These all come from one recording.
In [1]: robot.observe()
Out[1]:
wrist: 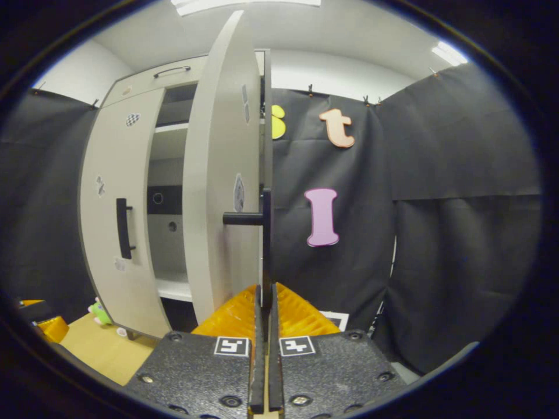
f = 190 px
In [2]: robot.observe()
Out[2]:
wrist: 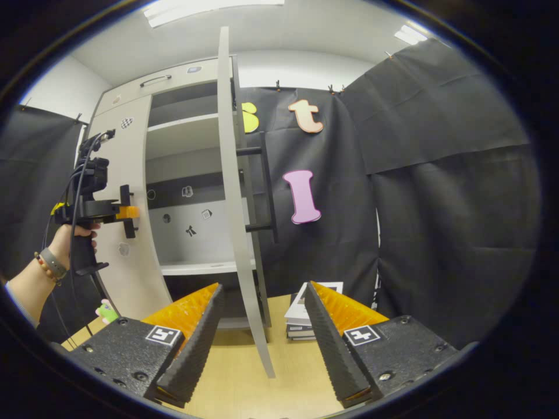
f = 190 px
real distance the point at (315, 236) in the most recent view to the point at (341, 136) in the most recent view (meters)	0.696
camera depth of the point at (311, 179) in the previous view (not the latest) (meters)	0.888
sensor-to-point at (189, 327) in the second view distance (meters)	0.075
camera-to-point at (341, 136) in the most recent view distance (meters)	1.016
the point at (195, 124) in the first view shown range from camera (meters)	0.099
